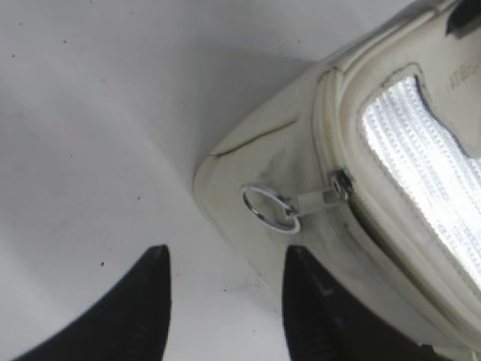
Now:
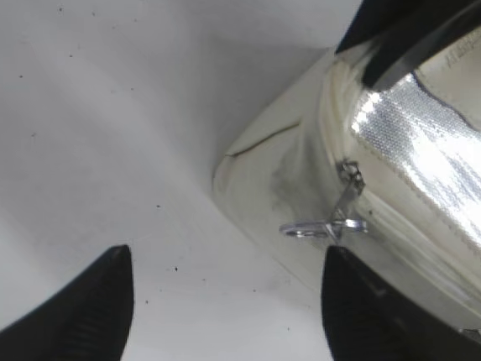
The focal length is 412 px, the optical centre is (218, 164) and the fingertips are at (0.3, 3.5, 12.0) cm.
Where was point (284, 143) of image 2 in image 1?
[272, 145]
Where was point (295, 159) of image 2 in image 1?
[282, 161]
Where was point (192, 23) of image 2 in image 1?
[187, 22]
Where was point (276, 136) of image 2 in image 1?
[261, 138]
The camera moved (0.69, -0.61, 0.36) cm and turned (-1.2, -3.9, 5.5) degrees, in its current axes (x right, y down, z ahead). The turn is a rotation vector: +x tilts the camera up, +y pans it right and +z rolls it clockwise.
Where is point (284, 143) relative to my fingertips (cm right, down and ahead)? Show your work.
In image 1: (272, 145)
Lens distortion: small
Without the rotation = (272, 145) rotated by (1.2, 3.9, -5.5) degrees = (298, 130)
Shift in x = 298 - 284 = 14 px
Pixels from centre = 298 - 218 = 80 px
Depth = (focal length × move right - pixels from centre × move ahead) / shift = (412 × 0.69 - 80 × 0.36) / 14 = (284.28 - 28.8) / 14 = 255.48 / 14 = 18.2 cm
Right of the camera = (x - centre x) × depth / focal length = (284 - 218) × 18.2 / 412 = 2.9 cm
Down from the camera = (y - centre y) × depth / focal length = (143 - 164) × 18.2 / 412 = -0.9 cm
From the fingertips = (right, down, depth) - fingertips = (2.9, -0.9, 18.2) - (0.3, 3.5, 12.0) = (2.6, -4.4, 6.2) cm
If I closed now, would that point be between the fingertips? no
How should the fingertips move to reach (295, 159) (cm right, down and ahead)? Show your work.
In image 1: (282, 161)
Lens distortion: small
Without the rotation = (282, 161) rotated by (1.2, 3.9, -5.5) degrees = (310, 145)
Shift in x = 310 - 295 = 15 px
Pixels from centre = 310 - 218 = 92 px
Depth = (focal length × move right - pixels from centre × move ahead) / shift = (412 × 0.69 - 92 × 0.36) / 15 = (284.28 - 33.12) / 15 = 251.16 / 15 = 16.7 cm
Right of the camera = (x - centre x) × depth / focal length = (295 - 218) × 16.7 / 412 = 3.1 cm
Down from the camera = (y - centre y) × depth / focal length = (159 - 164) × 16.7 / 412 = -0.2 cm
From the fingertips = (right, down, depth) - fingertips = (3.1, -0.2, 16.7) - (0.3, 3.5, 12.0) = (2.8, -3.7, 4.7) cm
If I closed now, would that point be between the fingertips? no
